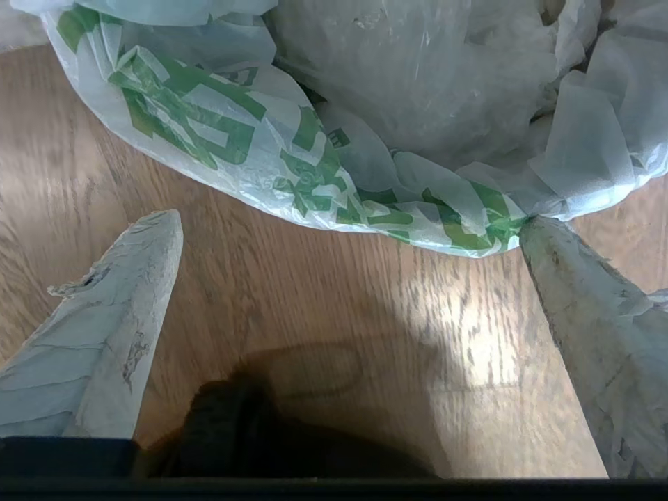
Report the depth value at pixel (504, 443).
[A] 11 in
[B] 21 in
[B] 21 in
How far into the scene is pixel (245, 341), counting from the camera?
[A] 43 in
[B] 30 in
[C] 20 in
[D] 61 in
[C] 20 in
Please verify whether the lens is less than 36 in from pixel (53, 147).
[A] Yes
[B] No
[A] Yes
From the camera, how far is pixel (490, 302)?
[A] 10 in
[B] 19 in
[B] 19 in
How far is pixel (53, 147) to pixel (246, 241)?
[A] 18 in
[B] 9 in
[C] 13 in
[B] 9 in
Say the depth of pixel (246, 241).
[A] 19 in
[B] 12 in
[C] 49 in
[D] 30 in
[A] 19 in
